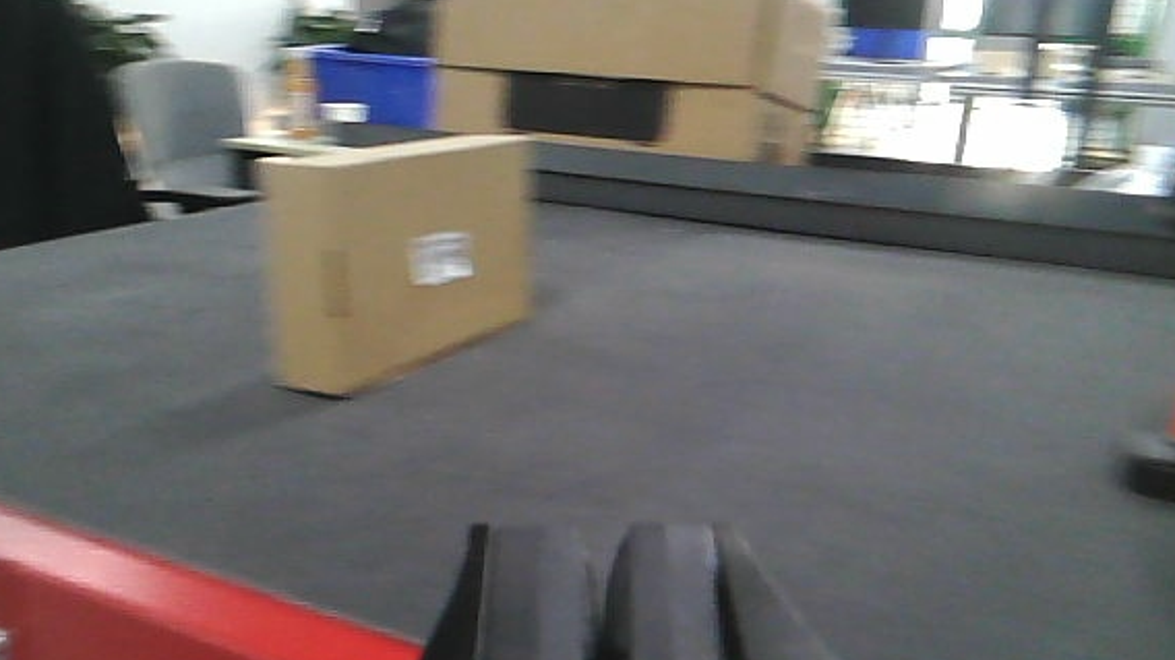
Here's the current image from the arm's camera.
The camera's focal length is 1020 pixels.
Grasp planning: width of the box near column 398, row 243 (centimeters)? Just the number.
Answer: 15
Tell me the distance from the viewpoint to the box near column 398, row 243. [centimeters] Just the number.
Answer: 65
